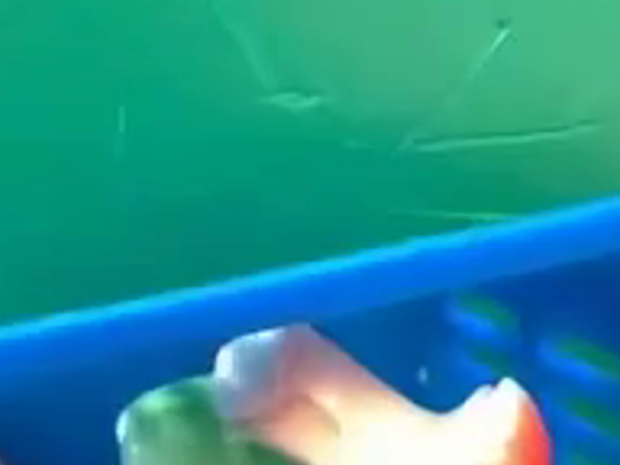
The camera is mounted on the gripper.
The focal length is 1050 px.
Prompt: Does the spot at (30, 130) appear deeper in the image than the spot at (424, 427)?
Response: yes

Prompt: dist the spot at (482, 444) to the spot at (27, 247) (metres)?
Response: Roughly 0.074 m.

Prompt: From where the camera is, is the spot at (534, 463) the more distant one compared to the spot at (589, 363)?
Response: no

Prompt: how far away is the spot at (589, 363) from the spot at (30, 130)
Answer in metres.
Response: About 0.077 m apart.

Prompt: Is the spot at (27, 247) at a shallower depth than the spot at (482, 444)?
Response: no

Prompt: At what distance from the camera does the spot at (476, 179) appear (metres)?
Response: The depth is 0.150 m.

